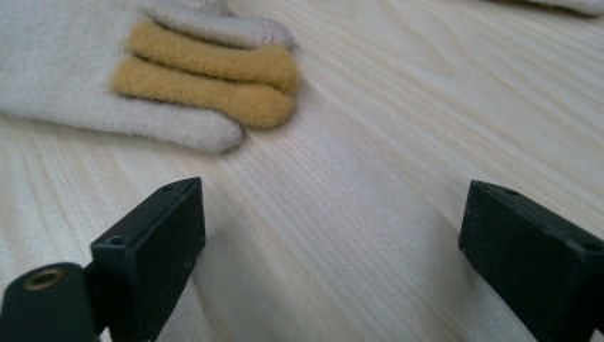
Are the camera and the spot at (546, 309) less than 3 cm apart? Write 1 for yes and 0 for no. 0
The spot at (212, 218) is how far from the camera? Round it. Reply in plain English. About 11 cm from the camera.
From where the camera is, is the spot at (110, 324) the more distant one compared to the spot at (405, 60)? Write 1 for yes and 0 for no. 0
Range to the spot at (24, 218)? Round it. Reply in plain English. That's 11 cm.
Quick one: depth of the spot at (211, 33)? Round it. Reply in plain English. About 13 cm from the camera.
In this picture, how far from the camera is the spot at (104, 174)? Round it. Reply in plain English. Its depth is about 12 cm.
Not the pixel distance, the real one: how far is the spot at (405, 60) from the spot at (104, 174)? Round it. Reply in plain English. That's roughly 14 cm.
